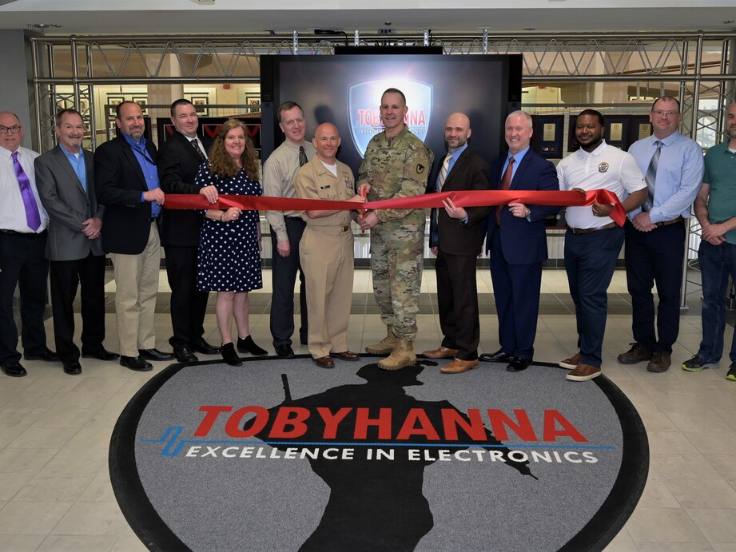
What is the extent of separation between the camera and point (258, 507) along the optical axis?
10.8ft

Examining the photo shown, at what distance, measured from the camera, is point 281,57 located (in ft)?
20.9

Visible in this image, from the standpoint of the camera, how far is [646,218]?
4938 millimetres

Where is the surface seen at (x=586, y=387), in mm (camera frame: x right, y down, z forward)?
(1425, 723, 4795)

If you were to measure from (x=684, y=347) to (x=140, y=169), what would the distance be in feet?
14.0

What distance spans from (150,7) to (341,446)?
13.9 ft

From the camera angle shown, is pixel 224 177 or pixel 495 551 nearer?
pixel 495 551

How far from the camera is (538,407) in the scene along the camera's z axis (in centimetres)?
442

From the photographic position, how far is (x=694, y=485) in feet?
11.4

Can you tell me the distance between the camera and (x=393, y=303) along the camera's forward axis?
5.04 metres

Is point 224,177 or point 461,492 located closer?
point 461,492

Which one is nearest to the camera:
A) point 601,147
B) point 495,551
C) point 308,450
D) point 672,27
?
point 495,551

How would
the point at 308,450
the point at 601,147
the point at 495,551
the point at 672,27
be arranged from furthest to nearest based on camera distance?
1. the point at 672,27
2. the point at 601,147
3. the point at 308,450
4. the point at 495,551

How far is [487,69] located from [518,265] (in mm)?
2263

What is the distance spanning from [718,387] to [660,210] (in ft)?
4.01

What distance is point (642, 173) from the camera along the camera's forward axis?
493 centimetres

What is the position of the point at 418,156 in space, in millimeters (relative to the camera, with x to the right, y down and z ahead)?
(333, -787, 4896)

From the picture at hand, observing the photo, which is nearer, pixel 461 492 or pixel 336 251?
pixel 461 492

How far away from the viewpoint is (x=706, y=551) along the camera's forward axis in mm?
2933

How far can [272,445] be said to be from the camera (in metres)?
3.91

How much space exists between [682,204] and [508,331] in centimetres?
144

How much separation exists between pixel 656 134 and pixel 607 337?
1.81m

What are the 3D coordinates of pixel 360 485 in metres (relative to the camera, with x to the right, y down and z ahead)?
(-0.03, 0.98, 3.49)
